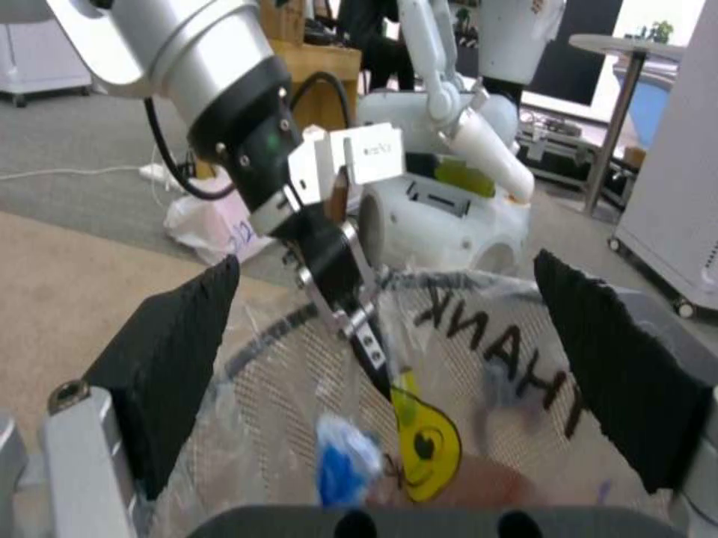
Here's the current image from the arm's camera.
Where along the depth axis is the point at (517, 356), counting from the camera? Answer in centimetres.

22.2cm

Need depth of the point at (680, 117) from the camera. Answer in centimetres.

148.0cm

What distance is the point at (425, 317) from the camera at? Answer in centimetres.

23.5cm

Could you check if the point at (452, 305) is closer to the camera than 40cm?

Yes

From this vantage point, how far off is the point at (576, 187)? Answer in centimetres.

255.7cm

